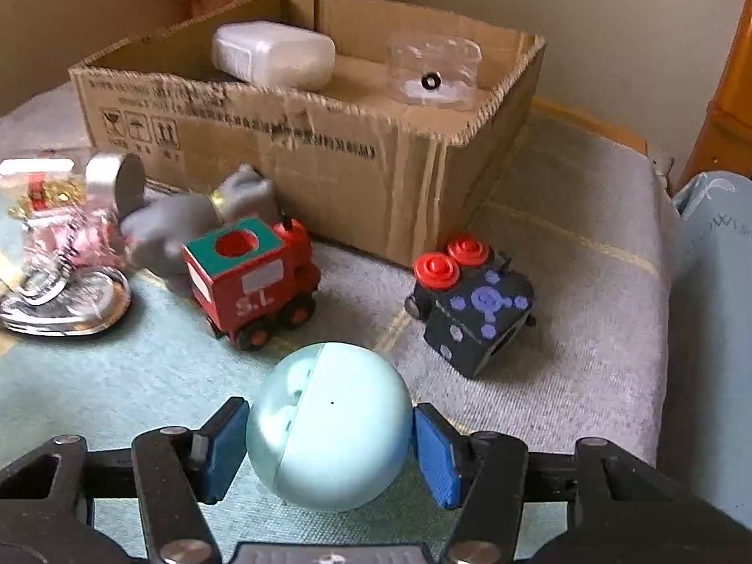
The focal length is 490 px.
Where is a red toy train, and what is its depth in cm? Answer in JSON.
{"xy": [255, 277], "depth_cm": 18.9}
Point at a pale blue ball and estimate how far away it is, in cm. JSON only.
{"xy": [332, 417], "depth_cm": 12.9}
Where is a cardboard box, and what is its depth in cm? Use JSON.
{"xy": [375, 173], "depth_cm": 21.2}
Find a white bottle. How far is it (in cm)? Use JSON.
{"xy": [255, 52], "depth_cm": 32.5}
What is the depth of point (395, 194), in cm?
21.4
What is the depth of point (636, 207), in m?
0.296
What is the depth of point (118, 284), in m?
0.234
